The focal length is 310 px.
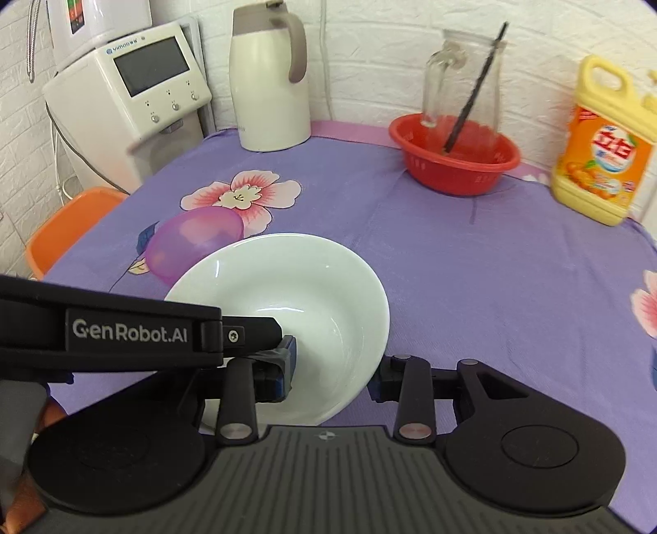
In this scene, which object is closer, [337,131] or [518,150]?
[518,150]

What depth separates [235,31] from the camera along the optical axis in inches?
13.78

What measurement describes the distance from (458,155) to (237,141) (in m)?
0.387

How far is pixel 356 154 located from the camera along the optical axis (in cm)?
44.4

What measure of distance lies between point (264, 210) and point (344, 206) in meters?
0.094

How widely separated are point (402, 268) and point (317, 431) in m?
0.238

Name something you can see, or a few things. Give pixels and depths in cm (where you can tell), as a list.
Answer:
- orange chair (66, 226): 56.8 cm
- purple bowl (193, 242): 28.7 cm
- glass pitcher (465, 78)
- yellow detergent bottle (603, 144)
- red basket (451, 162): 30.1 cm
- water dispenser (126, 102)

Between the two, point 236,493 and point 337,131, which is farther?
point 337,131

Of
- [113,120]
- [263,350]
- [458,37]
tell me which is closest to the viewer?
[263,350]

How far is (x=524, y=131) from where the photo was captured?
15.32 inches

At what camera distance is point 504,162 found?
0.341m

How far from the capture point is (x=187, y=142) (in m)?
0.615

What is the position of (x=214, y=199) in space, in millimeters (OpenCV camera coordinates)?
(-151, -91, 378)

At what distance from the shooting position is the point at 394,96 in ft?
1.481

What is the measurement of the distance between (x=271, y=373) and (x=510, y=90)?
19.93 inches

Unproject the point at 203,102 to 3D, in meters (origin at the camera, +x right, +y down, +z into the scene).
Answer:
(-0.268, -0.354, 0.548)

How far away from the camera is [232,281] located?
0.471 ft

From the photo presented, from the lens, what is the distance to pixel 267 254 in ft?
0.473
